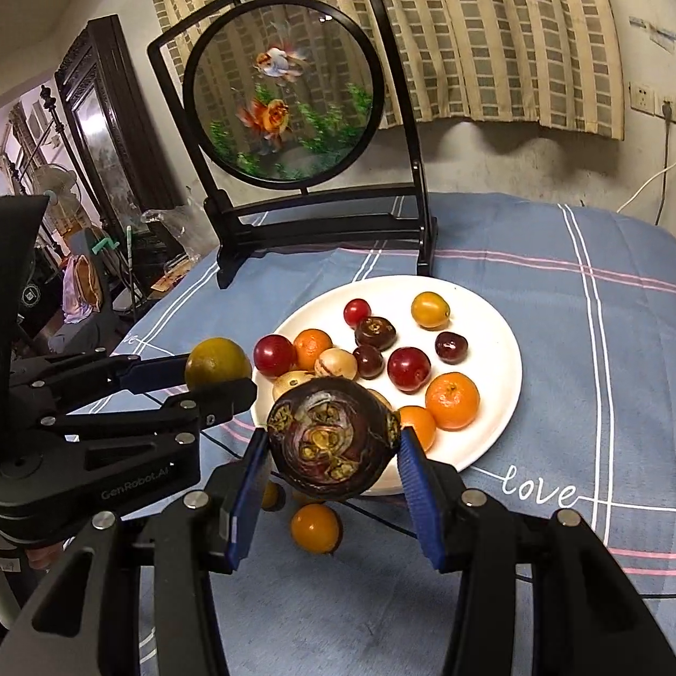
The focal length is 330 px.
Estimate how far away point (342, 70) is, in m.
0.29
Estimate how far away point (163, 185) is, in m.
1.30
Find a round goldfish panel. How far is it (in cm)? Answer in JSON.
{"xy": [282, 92], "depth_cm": 33.0}
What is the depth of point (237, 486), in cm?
8.1
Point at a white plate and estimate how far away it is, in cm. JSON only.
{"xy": [503, 350], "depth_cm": 27.7}
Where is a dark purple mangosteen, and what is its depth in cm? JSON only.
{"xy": [333, 437], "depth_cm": 10.5}
